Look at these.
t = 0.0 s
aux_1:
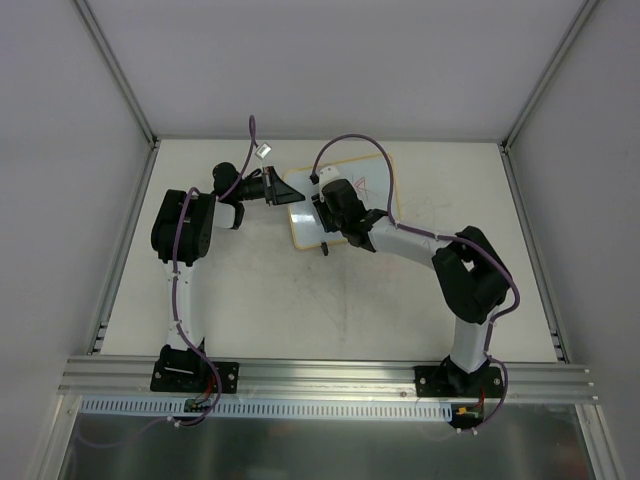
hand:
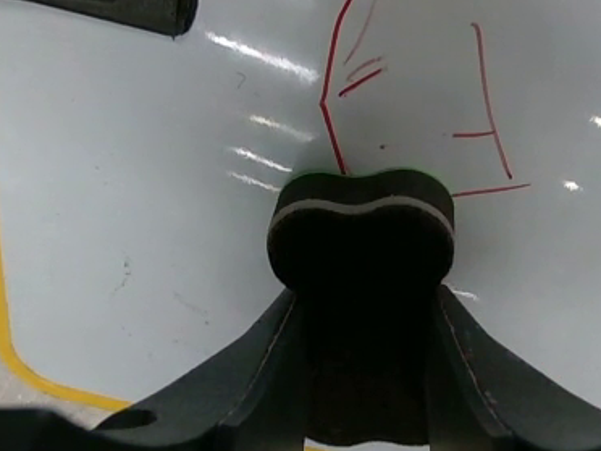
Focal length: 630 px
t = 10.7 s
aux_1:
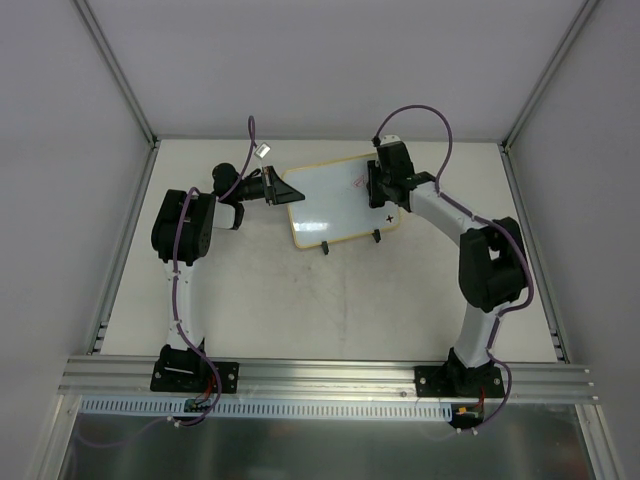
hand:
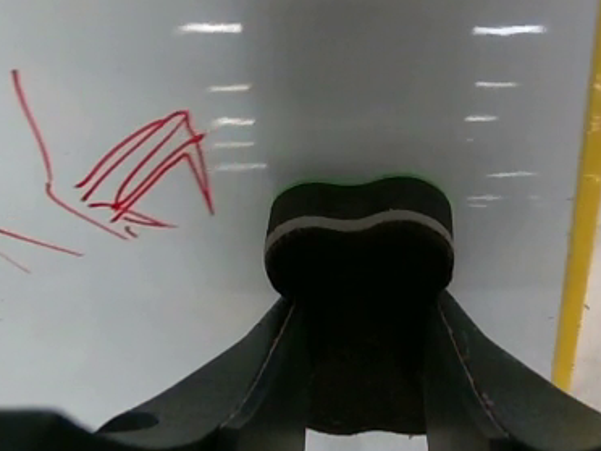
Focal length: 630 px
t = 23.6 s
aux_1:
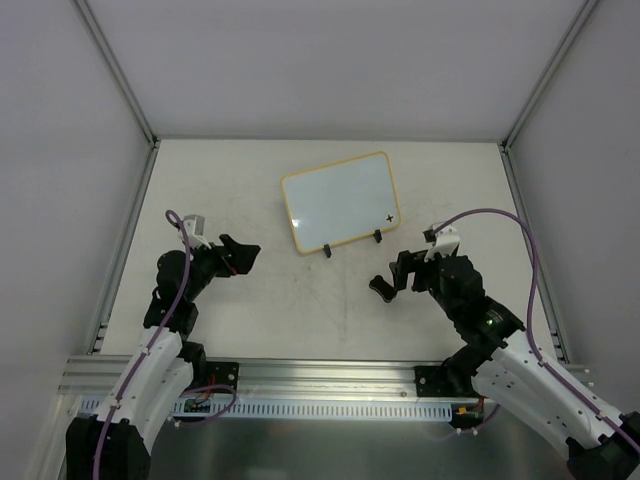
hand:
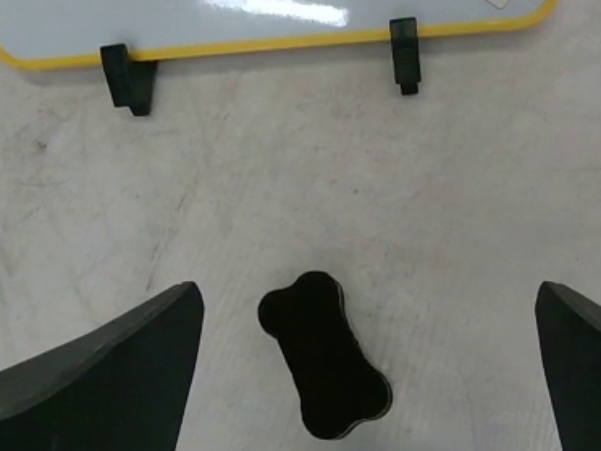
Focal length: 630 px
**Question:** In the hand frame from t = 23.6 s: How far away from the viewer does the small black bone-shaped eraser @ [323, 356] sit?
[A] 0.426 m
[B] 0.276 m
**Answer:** [B]

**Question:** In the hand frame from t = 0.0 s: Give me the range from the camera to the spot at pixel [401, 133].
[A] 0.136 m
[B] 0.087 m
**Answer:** [A]

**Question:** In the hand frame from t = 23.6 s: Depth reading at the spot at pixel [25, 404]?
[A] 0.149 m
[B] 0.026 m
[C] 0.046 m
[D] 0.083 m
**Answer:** [D]

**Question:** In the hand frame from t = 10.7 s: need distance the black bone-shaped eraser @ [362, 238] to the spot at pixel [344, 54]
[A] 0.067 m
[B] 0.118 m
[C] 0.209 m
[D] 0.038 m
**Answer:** [D]

